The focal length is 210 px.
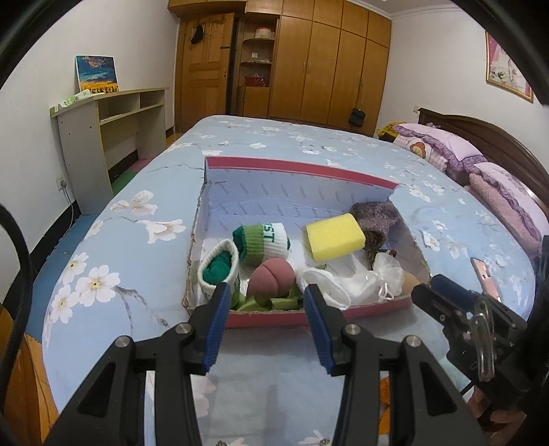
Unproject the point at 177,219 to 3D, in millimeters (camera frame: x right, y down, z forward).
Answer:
(-128, -22, 287)

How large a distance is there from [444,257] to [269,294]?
35.6 cm

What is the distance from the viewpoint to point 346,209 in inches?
12.18

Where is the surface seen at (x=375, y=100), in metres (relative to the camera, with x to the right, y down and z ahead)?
(1.587, -1.928, 2.260)

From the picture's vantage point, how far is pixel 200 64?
2182 mm

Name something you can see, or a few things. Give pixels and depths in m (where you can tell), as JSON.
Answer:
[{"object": "purple knit sock", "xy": [375, 219], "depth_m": 0.261}, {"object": "shallow red-rimmed box", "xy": [298, 172], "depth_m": 0.253}, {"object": "pink phone", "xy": [486, 276]}, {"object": "yellow sponge", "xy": [334, 237], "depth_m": 0.243}, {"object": "pink peach-shaped ball", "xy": [271, 278], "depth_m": 0.193}, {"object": "white mesh pouch", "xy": [384, 274]}]

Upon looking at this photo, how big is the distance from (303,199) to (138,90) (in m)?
1.53

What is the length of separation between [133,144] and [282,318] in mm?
2253

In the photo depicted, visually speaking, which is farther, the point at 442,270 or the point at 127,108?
the point at 127,108

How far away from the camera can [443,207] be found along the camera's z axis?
507 millimetres

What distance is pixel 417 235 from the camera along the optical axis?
31.6 cm

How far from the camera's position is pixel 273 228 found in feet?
0.76

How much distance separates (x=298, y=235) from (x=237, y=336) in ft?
0.52

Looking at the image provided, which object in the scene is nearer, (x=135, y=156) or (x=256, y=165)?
(x=256, y=165)

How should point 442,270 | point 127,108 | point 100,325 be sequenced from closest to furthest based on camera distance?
point 100,325 < point 442,270 < point 127,108

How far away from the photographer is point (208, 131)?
2.549ft

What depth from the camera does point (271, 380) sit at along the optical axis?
153 mm

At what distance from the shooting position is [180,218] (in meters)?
0.29
